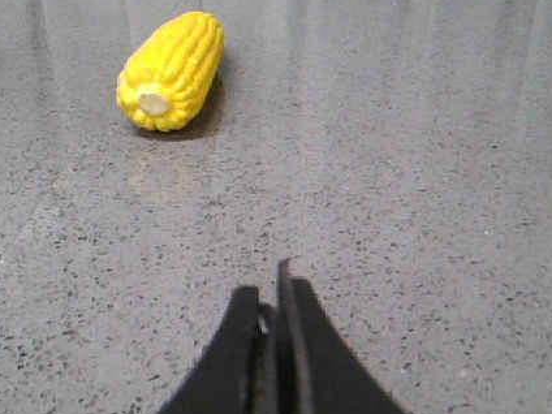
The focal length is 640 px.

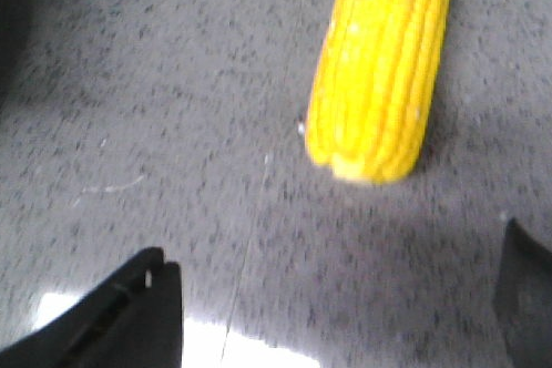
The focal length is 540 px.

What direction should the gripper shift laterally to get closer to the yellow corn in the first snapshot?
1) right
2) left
2) left
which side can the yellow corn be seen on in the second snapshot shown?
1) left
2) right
2) right
